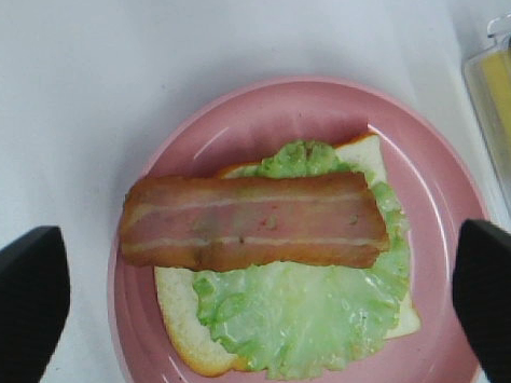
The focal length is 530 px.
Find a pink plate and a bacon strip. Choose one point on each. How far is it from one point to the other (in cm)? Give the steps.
Pink plate: at (429, 366), depth ≈ 30.2 cm
Bacon strip: at (199, 224), depth ≈ 25.7 cm
Offset across the image ≈ 15.2 cm
Depth offset = 30.2 - 25.7 = 4.5 cm
Distance = sqrt(offset across the image^2 + depth offset^2) = sqrt(15.2^2 + 4.5^2) = 15.9 cm
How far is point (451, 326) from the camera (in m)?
0.305
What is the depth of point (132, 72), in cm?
29.0
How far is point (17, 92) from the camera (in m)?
0.276
